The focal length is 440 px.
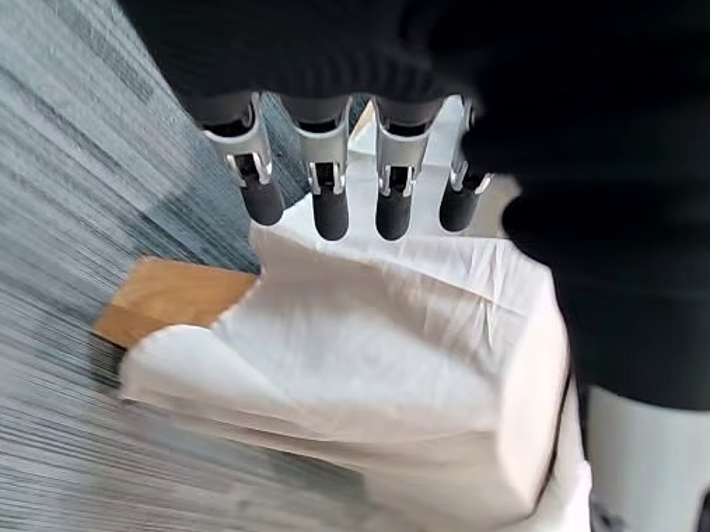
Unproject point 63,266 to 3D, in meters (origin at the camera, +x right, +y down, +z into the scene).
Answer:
(-0.386, 0.002, 0.589)

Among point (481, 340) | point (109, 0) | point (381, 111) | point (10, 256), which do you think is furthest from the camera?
point (109, 0)

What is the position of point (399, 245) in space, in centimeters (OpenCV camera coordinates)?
(4.7, -2.1, 46.0)

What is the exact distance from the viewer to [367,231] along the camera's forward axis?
48.5cm

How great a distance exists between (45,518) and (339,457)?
475mm

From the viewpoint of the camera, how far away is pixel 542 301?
1.332 ft

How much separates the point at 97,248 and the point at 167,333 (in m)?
0.26

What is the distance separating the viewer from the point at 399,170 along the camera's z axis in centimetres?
15.8

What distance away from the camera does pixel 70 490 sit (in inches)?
24.21

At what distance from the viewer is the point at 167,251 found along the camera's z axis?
0.70 metres

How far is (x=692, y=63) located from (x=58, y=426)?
753 mm

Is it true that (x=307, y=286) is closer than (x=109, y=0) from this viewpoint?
Yes

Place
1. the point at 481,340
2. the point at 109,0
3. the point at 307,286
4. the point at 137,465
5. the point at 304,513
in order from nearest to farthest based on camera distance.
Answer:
the point at 481,340, the point at 307,286, the point at 109,0, the point at 137,465, the point at 304,513

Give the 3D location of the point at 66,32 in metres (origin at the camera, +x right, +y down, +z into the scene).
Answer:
(-0.350, -0.281, 0.566)

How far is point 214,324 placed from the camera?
47.5 centimetres

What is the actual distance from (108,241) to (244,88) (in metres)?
0.64

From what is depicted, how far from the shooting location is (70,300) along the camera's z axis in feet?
1.96

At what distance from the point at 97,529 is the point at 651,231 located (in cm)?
84.8

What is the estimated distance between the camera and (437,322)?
40.2cm

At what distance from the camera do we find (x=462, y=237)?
1.490 ft

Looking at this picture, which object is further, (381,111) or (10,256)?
(10,256)

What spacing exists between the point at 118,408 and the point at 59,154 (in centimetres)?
36.8

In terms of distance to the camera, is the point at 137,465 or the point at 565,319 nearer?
the point at 565,319
